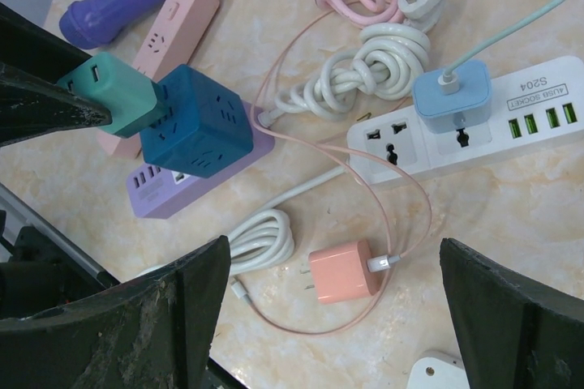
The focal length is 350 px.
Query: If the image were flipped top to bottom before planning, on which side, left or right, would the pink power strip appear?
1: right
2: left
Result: 2: left
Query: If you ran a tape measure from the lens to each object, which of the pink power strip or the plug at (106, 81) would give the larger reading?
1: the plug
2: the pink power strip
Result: 2: the pink power strip
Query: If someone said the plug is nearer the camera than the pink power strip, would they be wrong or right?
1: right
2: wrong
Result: 1: right
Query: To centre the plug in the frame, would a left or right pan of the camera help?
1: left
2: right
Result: 1: left
